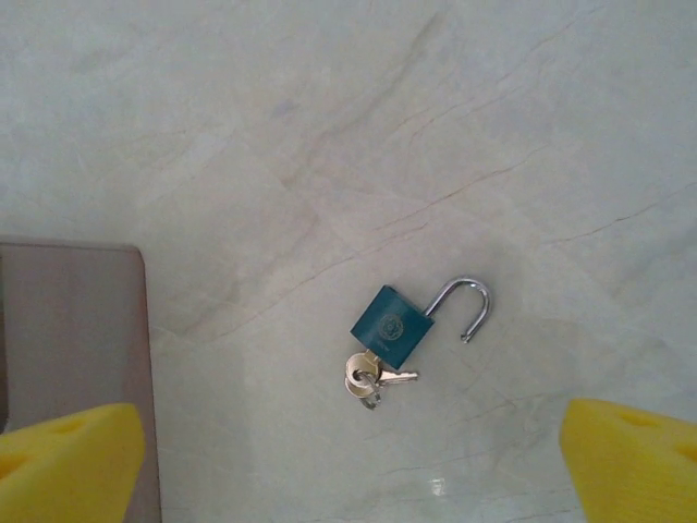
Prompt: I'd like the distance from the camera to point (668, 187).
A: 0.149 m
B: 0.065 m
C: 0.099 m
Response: A

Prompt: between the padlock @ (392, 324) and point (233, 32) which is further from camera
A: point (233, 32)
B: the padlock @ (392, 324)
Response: A

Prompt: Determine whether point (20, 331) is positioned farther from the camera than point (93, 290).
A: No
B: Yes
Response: A

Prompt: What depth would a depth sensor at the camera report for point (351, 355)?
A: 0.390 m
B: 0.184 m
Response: B

